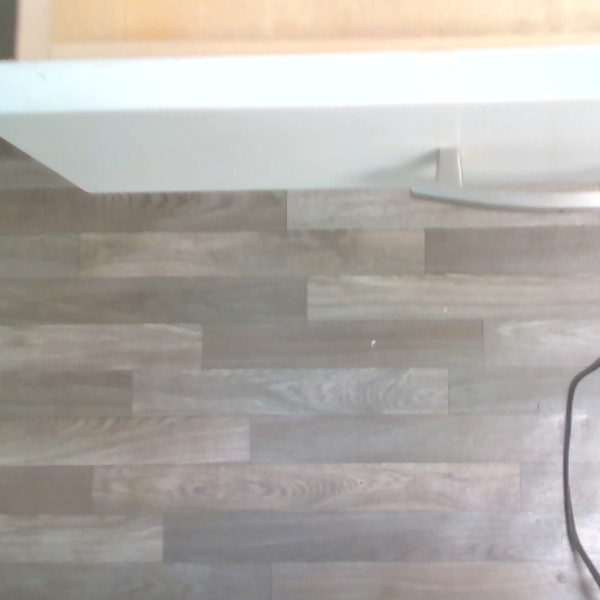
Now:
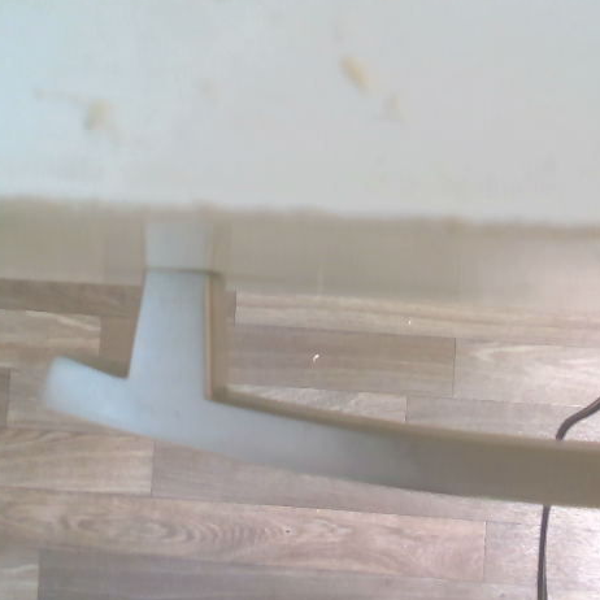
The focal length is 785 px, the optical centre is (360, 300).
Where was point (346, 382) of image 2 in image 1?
[398, 360]
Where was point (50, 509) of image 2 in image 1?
[169, 480]
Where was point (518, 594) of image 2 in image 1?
[550, 518]
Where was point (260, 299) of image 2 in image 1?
[325, 300]
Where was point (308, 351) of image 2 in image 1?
[367, 338]
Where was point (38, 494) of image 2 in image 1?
[160, 468]
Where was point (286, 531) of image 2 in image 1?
[360, 483]
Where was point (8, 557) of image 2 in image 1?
[138, 522]
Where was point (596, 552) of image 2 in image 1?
out of view
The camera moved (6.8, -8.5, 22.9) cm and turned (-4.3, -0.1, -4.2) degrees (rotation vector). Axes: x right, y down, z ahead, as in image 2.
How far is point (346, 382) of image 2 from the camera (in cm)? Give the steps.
In image 1: (398, 360)
Lens distortion: small
Without the rotation = (398, 360) rotated by (4.3, 0.1, 4.2) degrees = (397, 304)
Parallax in y = 304 − 382 = -78 px
Pixels from centre = 304 − 300 = 4 px
Depth = (focal length × move down − pixels from centre × move ahead) ÷ parallax = (785 × (-8.5) − 4 × 22.9) ÷ (-78) = (-6672.5 − 91.6) ÷ (-78) = -6764.1 ÷ (-78) = 86.7 cm
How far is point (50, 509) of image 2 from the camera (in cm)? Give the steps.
In image 1: (169, 480)
Lens distortion: small
Without the rotation = (169, 480) rotated by (4.3, 0.1, 4.2) degrees = (163, 405)
Parallax in x = 163 − 50 = 113 px
Pixels from centre = 163 − 360 = -197 px
Depth = (focal length × move right − pixels from centre × move ahead) ÷ parallax = (785 × 6.8 − (-197) × 22.9) ÷ 113 = (5338 − (-4511.3)) ÷ 113 = 9849.3 ÷ 113 = 87.2 cm
